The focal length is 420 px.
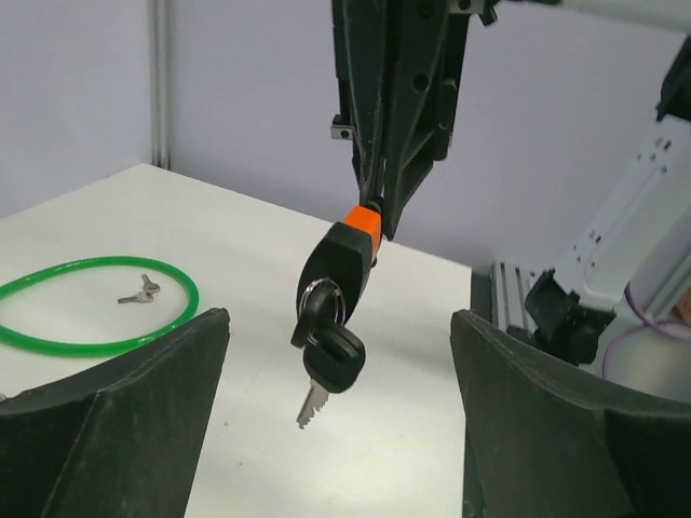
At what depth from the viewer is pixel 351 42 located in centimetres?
21.1

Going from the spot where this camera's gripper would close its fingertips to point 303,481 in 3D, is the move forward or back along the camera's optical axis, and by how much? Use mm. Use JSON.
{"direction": "forward", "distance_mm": 227}

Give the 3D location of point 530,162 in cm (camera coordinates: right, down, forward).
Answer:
(31.8, -17.8, 72.7)

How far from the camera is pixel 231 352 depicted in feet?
1.599

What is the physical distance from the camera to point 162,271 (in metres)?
0.582

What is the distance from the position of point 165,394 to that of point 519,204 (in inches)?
30.39

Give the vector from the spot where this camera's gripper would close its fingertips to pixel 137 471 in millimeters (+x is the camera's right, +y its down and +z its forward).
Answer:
(-40, 24, -63)

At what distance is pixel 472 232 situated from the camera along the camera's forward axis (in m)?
0.815

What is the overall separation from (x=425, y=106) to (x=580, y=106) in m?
0.565

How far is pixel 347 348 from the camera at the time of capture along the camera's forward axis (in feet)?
0.468

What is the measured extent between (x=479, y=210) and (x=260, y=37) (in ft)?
1.674

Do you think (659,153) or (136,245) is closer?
(659,153)

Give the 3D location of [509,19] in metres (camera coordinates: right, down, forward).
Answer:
(0.247, -0.375, 0.636)

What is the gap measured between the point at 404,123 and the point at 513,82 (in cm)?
56.5

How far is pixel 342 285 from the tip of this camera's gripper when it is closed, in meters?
0.012

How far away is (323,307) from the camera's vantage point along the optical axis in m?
0.143

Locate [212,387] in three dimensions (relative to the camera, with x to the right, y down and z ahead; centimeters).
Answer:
(-4.3, 3.9, 13.3)

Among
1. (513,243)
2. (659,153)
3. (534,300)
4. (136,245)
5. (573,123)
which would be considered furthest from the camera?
(513,243)

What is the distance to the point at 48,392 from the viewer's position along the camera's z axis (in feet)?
0.251

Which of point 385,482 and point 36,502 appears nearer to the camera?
point 36,502

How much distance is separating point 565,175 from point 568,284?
34.2 centimetres

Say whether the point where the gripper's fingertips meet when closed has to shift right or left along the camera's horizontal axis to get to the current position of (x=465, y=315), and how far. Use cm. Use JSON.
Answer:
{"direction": "right", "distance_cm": 4.2}

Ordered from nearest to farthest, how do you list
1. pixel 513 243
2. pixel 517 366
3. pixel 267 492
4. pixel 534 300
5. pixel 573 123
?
pixel 517 366 < pixel 267 492 < pixel 534 300 < pixel 573 123 < pixel 513 243

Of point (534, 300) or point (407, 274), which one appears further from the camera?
point (407, 274)

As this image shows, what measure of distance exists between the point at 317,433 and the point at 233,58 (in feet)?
2.238

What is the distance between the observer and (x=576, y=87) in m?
0.654

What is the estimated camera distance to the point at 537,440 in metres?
0.084
